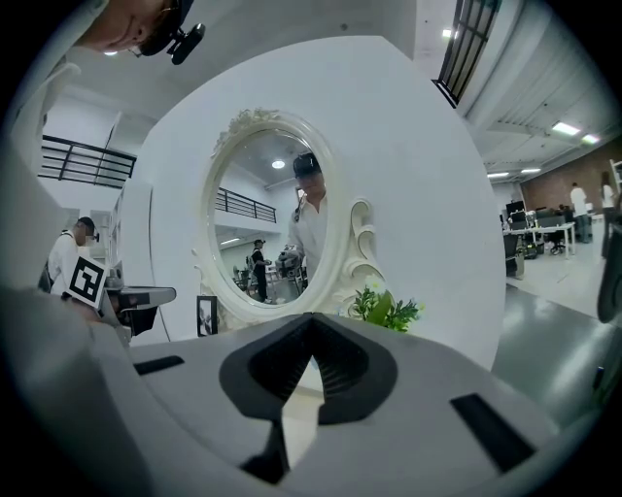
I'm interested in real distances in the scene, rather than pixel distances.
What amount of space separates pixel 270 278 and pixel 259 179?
0.32 m

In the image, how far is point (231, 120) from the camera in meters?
0.40

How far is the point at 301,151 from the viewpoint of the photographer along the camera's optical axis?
1.243 ft

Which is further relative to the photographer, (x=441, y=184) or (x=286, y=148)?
(x=286, y=148)

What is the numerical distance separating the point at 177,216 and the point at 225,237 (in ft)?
1.28

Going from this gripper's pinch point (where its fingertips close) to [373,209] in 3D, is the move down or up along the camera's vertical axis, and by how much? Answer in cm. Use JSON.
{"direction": "up", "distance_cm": 12.7}

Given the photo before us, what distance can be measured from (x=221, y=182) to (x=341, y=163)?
18.44 inches

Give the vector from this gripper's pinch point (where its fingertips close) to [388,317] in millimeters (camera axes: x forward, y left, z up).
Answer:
(79, -116, -56)

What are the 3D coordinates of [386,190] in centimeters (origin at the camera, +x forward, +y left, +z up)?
(30.0, -16.5, 11.8)

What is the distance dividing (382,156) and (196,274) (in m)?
0.75

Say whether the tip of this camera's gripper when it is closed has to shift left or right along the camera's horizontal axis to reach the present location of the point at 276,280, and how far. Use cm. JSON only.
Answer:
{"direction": "left", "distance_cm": 9.9}

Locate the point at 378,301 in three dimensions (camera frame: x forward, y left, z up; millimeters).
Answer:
(210, -102, -92)

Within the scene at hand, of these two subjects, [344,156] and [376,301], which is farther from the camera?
[344,156]

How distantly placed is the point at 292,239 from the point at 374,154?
0.993 ft

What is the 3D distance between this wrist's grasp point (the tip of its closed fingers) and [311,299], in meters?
0.23

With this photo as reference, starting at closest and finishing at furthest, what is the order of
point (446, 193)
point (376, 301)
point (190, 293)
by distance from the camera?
point (376, 301) < point (446, 193) < point (190, 293)

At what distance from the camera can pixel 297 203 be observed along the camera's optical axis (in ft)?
1.28

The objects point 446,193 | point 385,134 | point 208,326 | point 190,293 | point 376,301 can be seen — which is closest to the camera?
point 376,301

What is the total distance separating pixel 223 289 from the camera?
427mm

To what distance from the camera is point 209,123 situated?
1.819 ft

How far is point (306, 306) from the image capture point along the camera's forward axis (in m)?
0.33

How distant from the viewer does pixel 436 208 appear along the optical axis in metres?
0.27

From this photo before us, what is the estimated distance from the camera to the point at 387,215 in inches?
11.71

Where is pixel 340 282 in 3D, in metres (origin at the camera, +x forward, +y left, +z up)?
(0.309, -0.060, -0.087)

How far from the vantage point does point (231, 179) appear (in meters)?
0.48

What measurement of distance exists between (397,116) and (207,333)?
0.88 m
